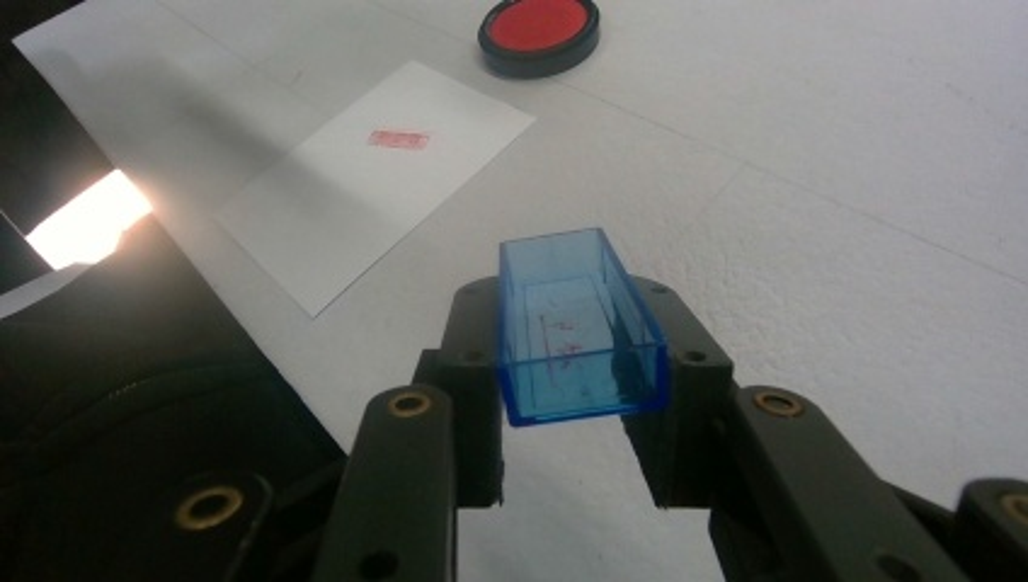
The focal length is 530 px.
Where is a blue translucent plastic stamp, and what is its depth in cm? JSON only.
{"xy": [602, 331], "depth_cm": 8.5}
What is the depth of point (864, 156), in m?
0.219
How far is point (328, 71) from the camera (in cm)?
33.1
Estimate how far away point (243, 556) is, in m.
0.050
